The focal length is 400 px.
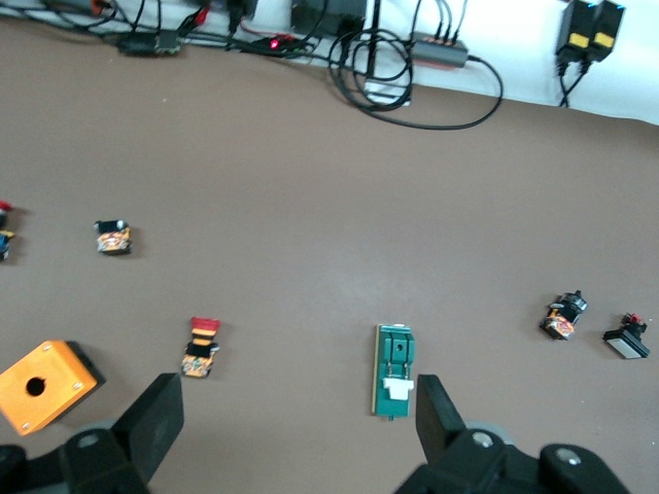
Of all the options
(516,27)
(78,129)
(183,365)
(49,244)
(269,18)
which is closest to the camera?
(183,365)

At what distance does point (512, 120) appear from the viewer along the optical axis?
0.676 m

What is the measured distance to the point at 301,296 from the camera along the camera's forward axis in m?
0.571

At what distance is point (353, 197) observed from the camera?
0.612 metres

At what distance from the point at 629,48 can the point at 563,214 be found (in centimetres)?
38.6

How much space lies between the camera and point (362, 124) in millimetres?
639

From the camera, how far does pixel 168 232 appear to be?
0.567m

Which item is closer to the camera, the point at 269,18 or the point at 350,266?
the point at 350,266

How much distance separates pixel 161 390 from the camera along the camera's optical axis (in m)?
0.135

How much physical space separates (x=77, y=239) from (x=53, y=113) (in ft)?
0.648

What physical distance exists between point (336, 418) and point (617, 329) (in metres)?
0.444

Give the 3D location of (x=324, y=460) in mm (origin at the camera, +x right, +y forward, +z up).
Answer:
(-10, 529, -279)

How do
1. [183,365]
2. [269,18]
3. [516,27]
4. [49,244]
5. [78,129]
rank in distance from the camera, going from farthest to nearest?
[516,27] → [269,18] → [78,129] → [49,244] → [183,365]

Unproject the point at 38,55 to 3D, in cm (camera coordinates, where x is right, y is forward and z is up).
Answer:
(-44.3, 59.7, 29.6)

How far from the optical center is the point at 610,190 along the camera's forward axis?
0.671 metres

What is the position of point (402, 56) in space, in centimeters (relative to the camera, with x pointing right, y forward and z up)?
(11.6, 66.3, 32.7)

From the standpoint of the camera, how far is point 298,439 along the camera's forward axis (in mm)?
530

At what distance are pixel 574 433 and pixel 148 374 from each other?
0.607 metres

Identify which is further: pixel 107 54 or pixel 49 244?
pixel 107 54

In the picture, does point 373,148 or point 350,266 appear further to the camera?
point 373,148

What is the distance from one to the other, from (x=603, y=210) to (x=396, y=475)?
1.764 ft

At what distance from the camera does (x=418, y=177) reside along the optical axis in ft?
2.075

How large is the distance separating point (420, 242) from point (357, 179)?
0.137 m
